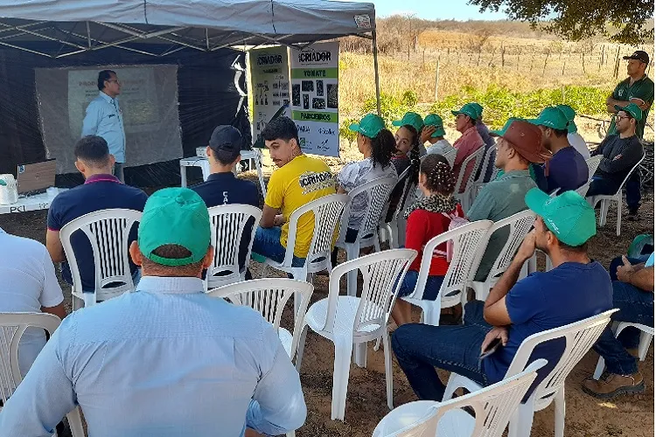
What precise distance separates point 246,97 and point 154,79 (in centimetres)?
159

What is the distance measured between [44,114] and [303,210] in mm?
5279

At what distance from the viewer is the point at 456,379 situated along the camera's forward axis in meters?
2.51

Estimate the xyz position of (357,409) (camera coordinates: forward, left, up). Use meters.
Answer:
(2.90, -0.15, -0.98)

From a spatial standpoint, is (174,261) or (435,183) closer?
(174,261)

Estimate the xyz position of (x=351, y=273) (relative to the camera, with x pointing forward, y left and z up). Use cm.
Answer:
(373, -15, -36)

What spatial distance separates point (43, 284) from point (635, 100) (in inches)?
272

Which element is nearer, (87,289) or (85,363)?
(85,363)

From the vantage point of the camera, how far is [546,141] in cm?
462

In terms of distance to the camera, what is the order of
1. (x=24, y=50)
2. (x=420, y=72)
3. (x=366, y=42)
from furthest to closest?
(x=366, y=42) > (x=420, y=72) > (x=24, y=50)

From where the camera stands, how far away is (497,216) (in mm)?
3439

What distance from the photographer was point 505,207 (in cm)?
341

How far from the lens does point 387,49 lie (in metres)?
32.3

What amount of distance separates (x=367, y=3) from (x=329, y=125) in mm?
1796

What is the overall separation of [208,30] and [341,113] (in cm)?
847

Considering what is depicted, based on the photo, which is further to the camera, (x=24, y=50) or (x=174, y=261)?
(x=24, y=50)

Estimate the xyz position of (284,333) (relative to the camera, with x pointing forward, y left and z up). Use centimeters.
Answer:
(268, 21, -55)

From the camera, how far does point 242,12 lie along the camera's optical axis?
4742 millimetres

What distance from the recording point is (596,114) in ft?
49.5

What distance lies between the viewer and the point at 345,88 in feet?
55.5

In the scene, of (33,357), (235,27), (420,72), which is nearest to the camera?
(33,357)

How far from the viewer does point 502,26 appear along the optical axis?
6812cm

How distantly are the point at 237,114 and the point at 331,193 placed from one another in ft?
19.0
